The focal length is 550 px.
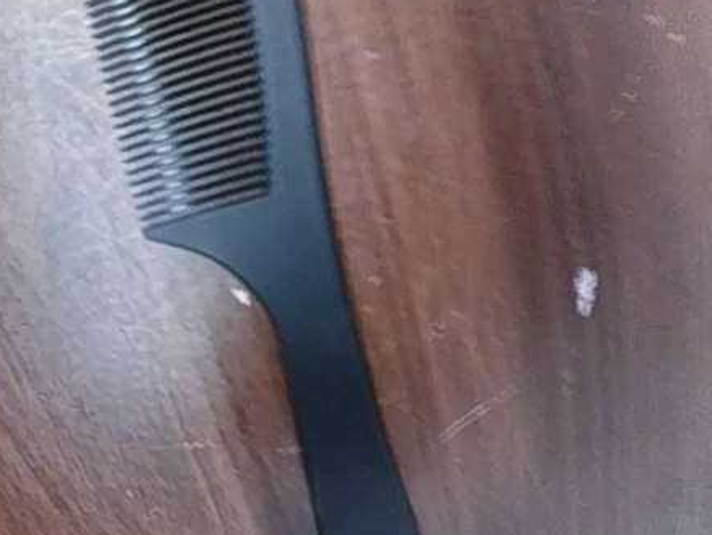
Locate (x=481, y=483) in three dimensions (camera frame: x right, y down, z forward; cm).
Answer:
(2.7, 4.6, 11.0)

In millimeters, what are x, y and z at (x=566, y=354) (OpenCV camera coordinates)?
(42, 17, 103)

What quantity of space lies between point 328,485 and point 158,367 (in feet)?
0.136

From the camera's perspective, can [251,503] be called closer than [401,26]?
No

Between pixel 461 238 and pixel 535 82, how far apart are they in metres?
0.031

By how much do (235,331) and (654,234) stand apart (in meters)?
0.082

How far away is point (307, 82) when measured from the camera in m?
0.087

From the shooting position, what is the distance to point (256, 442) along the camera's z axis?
0.104m

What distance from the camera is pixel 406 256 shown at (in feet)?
0.314

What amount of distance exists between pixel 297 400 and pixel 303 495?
0.023 metres

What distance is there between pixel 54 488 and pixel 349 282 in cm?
8.1

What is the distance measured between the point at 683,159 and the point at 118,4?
0.351 feet

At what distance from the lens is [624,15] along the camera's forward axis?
86 mm

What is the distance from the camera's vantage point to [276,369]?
0.327ft

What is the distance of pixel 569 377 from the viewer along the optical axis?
10.5 cm

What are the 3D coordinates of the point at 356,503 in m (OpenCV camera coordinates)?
(0.000, 0.049, 0.109)

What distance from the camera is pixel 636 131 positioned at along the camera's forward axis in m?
0.092

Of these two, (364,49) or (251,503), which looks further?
(251,503)

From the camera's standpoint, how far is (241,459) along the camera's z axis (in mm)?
104

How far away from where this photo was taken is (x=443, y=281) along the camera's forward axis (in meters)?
0.097

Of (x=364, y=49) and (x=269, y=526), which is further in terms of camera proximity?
(x=269, y=526)
